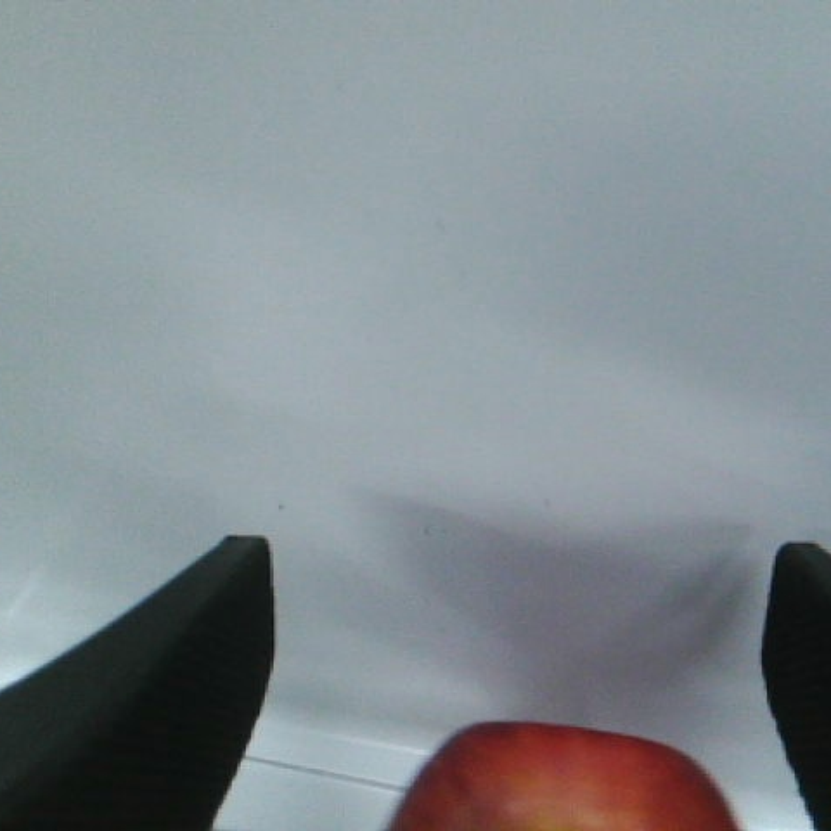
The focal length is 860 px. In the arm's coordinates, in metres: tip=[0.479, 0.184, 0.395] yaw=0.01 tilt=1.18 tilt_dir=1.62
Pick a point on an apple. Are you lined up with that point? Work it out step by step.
Apple: pixel (563, 781)
Where the gripper would land if lowered straight down: (545, 747)
Offset right in the picture ≈ 0.003 m
Offset up in the picture ≈ -0.006 m
Picture right, in the arm's axes = (cos(yaw), sin(yaw)) = (cos(0.01), sin(0.01)) = (1.000, 0.010)
Picture up, in the arm's axes = (-sin(yaw), cos(yaw)) = (-0.010, 1.000)
Move = offset right × picture right + offset up × picture up = 0.003 × (1.000, 0.010) + (-0.006) × (-0.010, 1.000) = (0.003, -0.006) m
New position = tip + move = (0.479, 0.184) + (0.003, -0.006) = (0.482, 0.178) m
Length of the move = √(0.003² + (-0.006)²) = 0.007 m
Lined up (within 0.02 m)? 0.007 < 0.02, so yes
